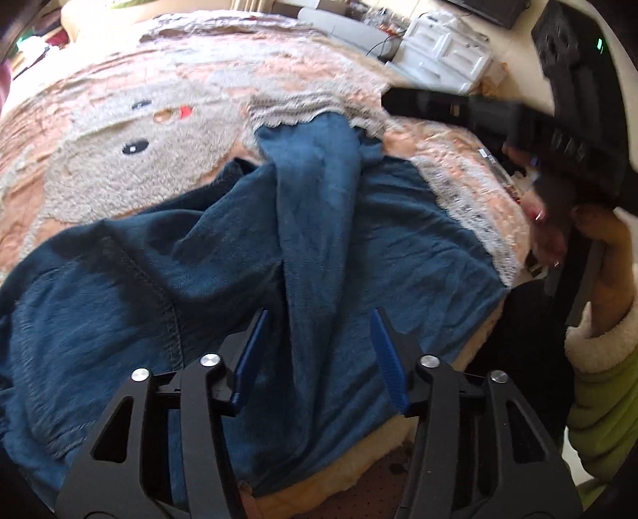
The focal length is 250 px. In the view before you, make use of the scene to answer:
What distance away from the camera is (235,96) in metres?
0.267

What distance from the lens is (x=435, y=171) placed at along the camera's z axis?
0.907ft

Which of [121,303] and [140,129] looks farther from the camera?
[140,129]

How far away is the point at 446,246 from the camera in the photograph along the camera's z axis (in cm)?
20.5

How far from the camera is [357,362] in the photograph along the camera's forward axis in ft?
0.423

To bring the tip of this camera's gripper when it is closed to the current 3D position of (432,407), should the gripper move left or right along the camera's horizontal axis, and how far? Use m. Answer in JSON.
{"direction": "right", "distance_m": 0.031}

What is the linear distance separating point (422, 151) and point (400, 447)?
367 mm

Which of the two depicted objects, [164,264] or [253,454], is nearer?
[253,454]

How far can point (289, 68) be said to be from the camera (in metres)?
0.371

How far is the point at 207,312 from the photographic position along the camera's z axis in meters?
0.109

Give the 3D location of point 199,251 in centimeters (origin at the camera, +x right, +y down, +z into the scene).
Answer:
(-6.1, -0.2, 11.5)

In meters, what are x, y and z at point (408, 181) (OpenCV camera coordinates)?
(0.098, -0.081, 0.249)

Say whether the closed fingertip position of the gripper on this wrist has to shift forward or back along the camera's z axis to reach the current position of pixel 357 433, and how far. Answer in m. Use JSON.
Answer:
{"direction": "back", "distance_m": 0.024}

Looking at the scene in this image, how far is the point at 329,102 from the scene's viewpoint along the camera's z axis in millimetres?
249

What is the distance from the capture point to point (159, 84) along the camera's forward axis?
25.2 cm

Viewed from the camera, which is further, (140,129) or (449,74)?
(449,74)

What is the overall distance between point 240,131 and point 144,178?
11.2 centimetres

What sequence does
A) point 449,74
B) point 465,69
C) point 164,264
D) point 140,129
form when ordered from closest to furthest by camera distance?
point 164,264 < point 140,129 < point 465,69 < point 449,74

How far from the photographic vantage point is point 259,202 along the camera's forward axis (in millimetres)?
142

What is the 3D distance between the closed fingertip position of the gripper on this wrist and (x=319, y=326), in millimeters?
5

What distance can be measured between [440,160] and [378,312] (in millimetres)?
318

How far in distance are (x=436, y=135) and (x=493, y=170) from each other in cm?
18.0

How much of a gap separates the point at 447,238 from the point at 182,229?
0.219m

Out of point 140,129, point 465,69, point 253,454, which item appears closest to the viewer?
point 253,454

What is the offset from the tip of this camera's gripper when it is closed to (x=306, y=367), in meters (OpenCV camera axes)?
(-0.006, 0.022, -0.016)

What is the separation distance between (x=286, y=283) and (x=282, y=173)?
0.076m

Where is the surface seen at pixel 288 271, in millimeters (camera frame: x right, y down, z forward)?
(-16, 9, 132)
